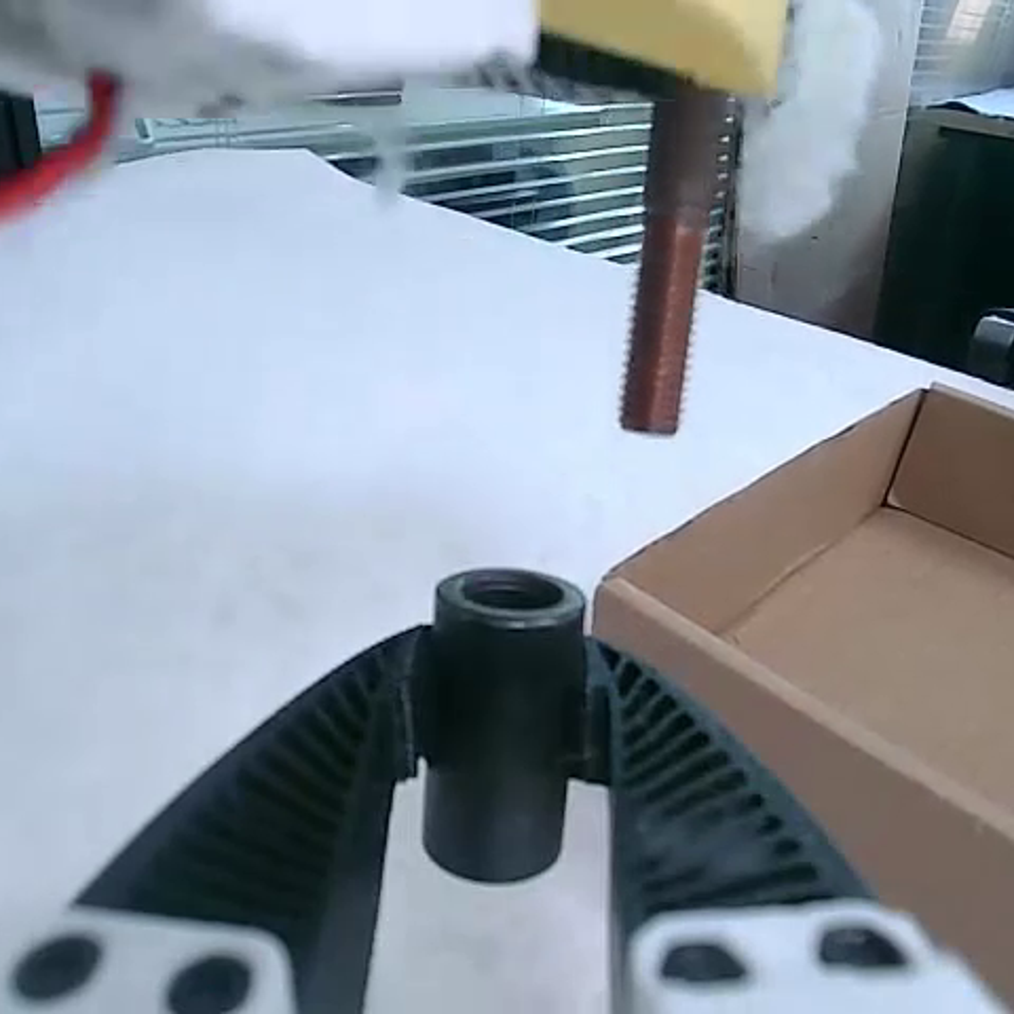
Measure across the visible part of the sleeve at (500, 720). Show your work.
Actual size ≈ 4.0 cm
Edges: (500, 569), (500, 881)
Size in pixels = 881 - 569 = 312 px
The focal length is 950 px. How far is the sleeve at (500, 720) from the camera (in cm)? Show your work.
Depth = focal length × actual size / size in pixels = 950 × 4.0 / 312 = 12.2 cm
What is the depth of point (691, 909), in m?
0.08
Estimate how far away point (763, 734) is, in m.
0.16
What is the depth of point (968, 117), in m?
1.20
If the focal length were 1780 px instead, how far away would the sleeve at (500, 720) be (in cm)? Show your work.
Depth = focal length × actual size / size in pixels = 1780 × 4.0 / 312 = 22.8 cm
